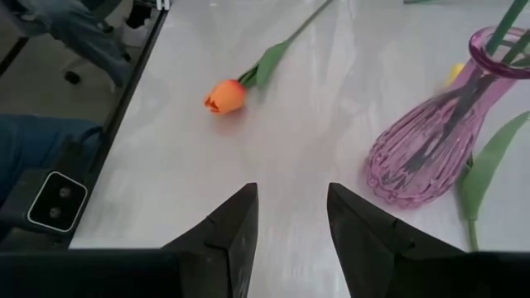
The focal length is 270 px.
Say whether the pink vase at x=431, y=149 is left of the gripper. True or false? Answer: False
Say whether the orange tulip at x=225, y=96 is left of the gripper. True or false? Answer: True
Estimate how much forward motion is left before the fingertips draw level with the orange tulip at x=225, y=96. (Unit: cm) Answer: 17.6
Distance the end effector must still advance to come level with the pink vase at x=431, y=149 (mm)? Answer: 80
